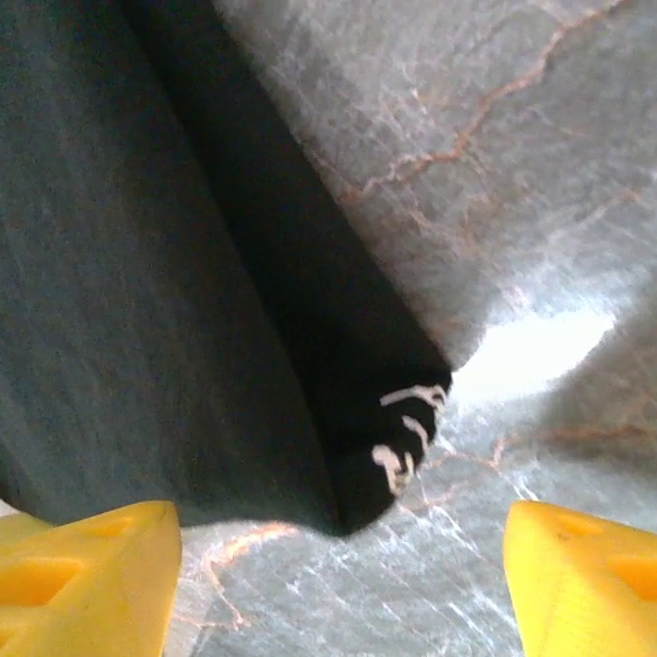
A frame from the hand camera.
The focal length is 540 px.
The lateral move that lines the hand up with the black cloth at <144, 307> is 4.2 cm left.
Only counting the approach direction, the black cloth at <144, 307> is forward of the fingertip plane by 3.5 cm.
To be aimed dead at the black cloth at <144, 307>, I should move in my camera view up.
